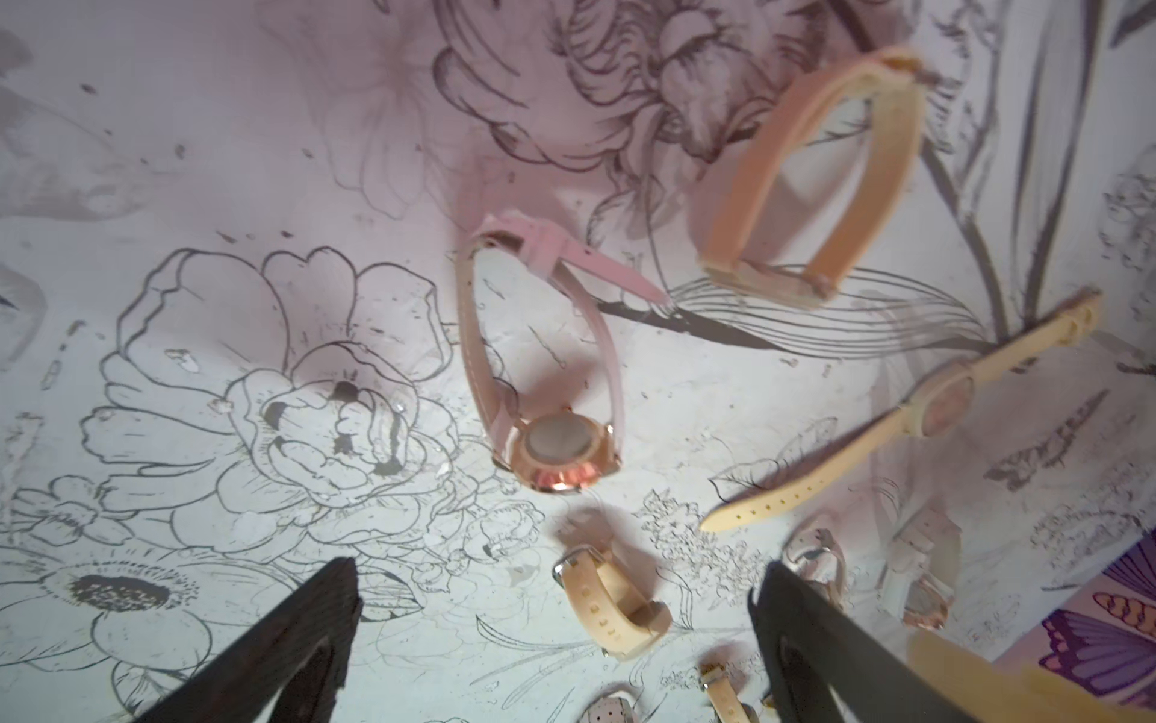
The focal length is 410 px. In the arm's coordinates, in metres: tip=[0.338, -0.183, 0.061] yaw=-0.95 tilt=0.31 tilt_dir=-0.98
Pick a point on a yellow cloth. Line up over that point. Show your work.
Yellow cloth: at (1029, 696)
Spot straight below the gripper: (531, 499)
Error right in the image ≈ 0.173 m
Error up in the image ≈ -0.088 m
Image right, in the arm's axes = (cos(yaw), sin(yaw)) = (cos(-0.95), sin(-0.95)) = (0.582, -0.813)
Image up, in the arm's axes = (-sin(yaw), cos(yaw)) = (0.813, 0.582)
Move = error right × image right + error up × image up = 0.173 × (0.582, -0.813) + (-0.088) × (0.813, 0.582) = (0.029, -0.192) m
Target = tip + move = (0.338, -0.183) + (0.029, -0.192) = (0.367, -0.375) m
Length of the move = √(0.029² + (-0.192)²) = 0.194 m
Lined up to begin with (within 0.02 m)? 0.194 ≥ 0.02, so no
